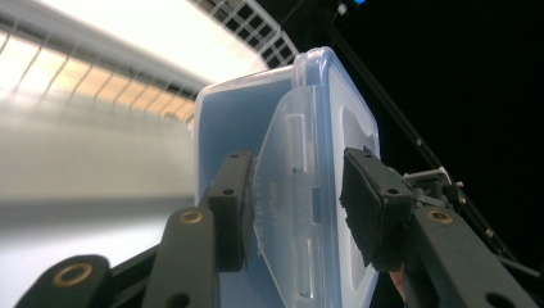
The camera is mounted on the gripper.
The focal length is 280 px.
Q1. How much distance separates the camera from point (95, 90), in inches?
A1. 15.0

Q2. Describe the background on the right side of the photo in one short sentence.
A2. The background on the right is mostly black.

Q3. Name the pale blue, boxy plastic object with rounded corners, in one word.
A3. Container

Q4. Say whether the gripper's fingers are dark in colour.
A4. Yes, the gripper's fingers are dark.

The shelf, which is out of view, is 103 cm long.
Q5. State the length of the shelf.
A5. 103 cm

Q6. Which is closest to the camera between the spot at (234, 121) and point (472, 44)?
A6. spot at (234, 121)

